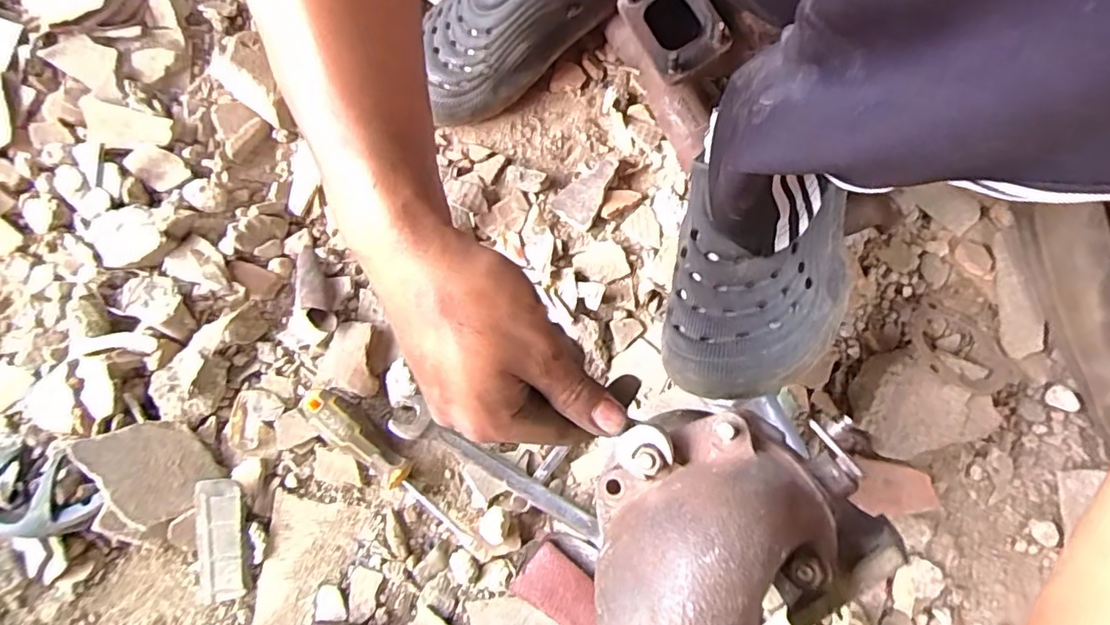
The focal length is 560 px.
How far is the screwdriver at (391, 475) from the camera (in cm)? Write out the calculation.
Edges: (301, 400), (475, 541)
Physical size across the view ≈ 17.1 cm
Apparent size = √((475 − 301)² + (541 − 400)²) = 224 px
Distance from the camera = focal length × physical size ÷ apparent size = 560 × 17.1 ÷ 224 = 42.8 cm
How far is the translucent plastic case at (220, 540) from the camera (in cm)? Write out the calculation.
Edges: (217, 478), (221, 602)
Physical size across the view ≈ 9.0 cm
Apparent size = √((221 − 217)² + (602 − 478)²) = 124 px
Distance from the camera = focal length × physical size ÷ apparent size = 560 × 9.0 ÷ 124 = 40.6 cm
